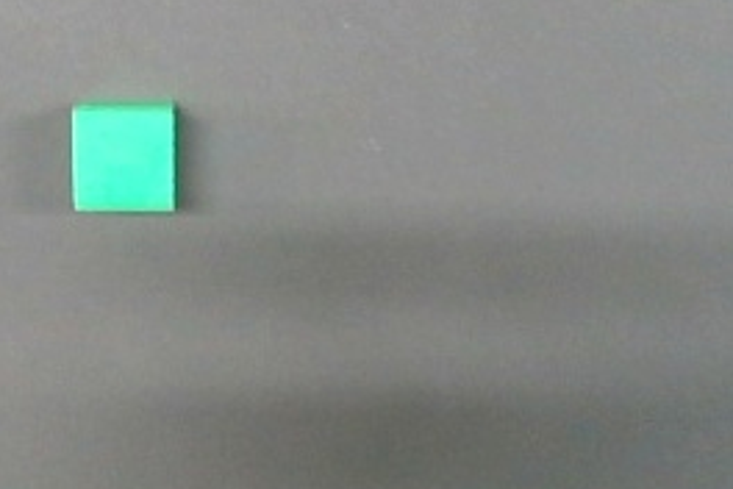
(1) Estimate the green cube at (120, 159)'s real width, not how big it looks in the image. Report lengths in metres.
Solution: 0.036 metres
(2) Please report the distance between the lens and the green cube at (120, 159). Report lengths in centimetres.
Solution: 37.9 centimetres
